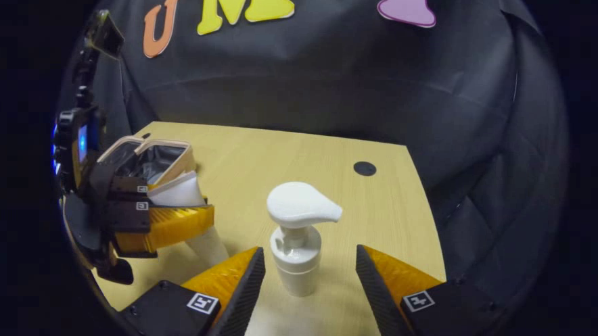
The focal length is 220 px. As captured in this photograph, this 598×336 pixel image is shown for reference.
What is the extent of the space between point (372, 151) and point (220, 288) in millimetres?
559

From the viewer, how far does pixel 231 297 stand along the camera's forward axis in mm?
91

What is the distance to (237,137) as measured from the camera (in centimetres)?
67.8

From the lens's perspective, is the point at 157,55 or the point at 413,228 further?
the point at 157,55

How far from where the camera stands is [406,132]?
0.622m

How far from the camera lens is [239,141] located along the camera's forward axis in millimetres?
651

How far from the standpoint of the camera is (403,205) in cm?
40.6

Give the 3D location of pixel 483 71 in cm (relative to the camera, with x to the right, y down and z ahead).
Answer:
(52.9, -32.3, 41.9)

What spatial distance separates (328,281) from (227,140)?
541 millimetres

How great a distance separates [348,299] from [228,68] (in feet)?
2.416

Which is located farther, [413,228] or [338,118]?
[338,118]

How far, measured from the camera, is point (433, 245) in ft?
1.036

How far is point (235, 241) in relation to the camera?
0.355 meters

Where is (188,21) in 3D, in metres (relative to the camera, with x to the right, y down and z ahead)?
(-0.384, -0.562, 0.528)

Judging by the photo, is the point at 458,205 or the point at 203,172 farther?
the point at 458,205

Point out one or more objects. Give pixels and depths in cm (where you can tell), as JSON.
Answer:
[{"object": "pump bottle", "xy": [297, 238]}, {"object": "table", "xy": [377, 211], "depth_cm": 40.0}]

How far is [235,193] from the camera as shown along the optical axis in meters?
0.462

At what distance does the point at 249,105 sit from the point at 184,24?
0.434m
